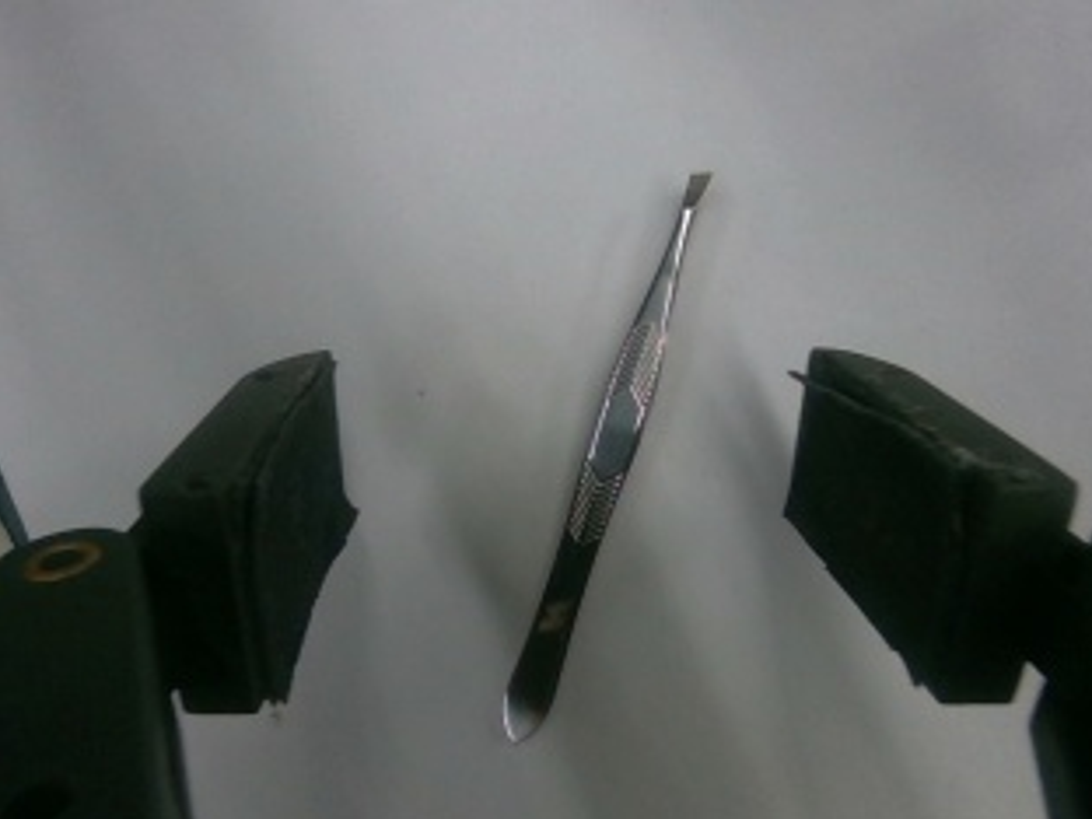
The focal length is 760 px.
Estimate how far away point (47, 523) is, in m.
0.121
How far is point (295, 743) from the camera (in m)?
0.114
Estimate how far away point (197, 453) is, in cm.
7.3
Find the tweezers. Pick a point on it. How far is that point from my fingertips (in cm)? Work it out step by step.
Where the fingertips would meet: pixel (573, 463), depth ≈ 11.2 cm
Tweezers: pixel (642, 358), depth ≈ 11.5 cm
Ahead = object depth - fingertip depth = 11.5 - 11.2 = 0.3 cm
Right of the fingertips ≈ 1.1 cm
Down from the fingertips ≈ -1.6 cm
Distance = √(ahead² + right² + down²) = √(0.3² + 1.1² + (-1.6)²) = 2.0 cm
